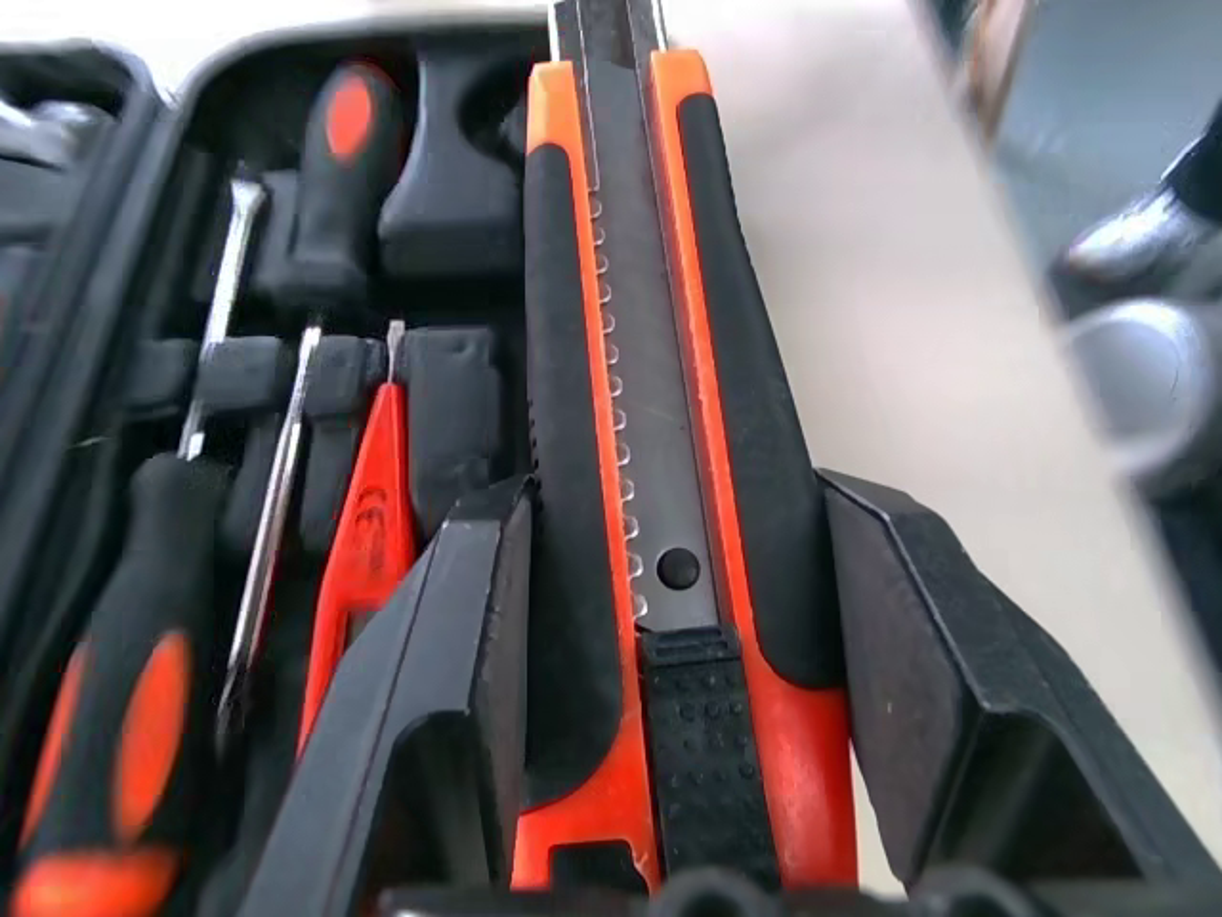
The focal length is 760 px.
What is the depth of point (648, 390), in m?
0.103
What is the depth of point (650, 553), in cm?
9.2
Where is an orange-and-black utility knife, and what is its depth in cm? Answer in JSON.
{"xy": [690, 730], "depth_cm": 8.0}
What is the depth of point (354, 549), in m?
0.139
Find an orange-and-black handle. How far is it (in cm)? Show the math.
Position in the image: (125, 749)
Opposite edges: (64, 677), (209, 713)
Span in the image = √((209 - 64)² + (713 - 677)²) = 149 px
Actual span ≈ 2.4 cm
Depth = focal length · actual span / span in the image = 760 · 2.4 / 149 = 12.2 cm
